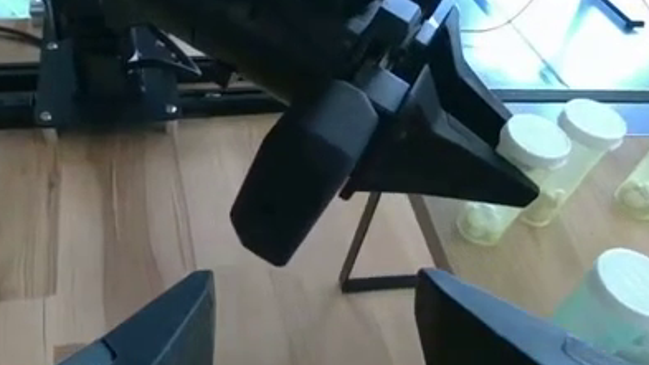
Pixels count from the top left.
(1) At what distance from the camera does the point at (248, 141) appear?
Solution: 49.4 centimetres from the camera.
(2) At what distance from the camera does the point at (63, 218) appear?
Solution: 39.7 centimetres from the camera.
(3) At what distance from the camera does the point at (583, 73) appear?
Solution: 234.8 centimetres from the camera.
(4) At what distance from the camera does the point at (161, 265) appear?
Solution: 38.6 centimetres from the camera.
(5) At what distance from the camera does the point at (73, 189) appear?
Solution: 41.8 centimetres from the camera.
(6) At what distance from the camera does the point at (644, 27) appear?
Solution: 272.5 centimetres from the camera.
